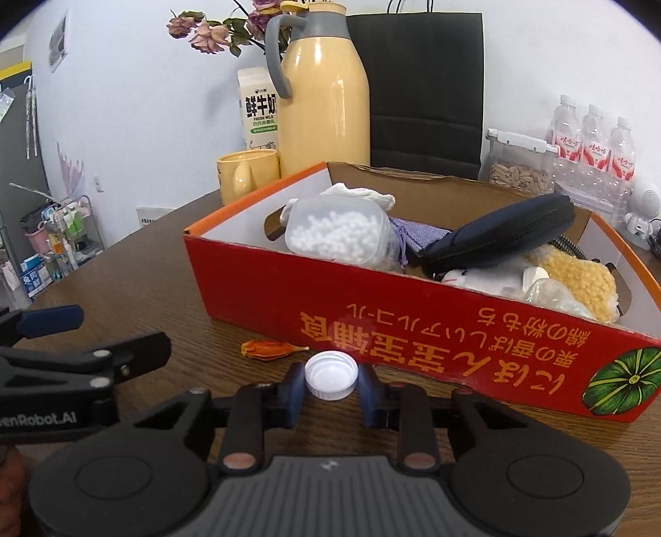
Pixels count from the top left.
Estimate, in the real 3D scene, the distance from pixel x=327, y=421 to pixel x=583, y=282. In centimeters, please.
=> 18.2
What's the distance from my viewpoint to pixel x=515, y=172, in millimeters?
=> 379
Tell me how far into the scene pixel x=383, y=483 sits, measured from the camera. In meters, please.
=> 0.050
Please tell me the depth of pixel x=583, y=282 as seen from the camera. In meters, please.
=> 0.150
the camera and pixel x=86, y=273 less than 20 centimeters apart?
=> nope
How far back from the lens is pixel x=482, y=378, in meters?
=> 0.147
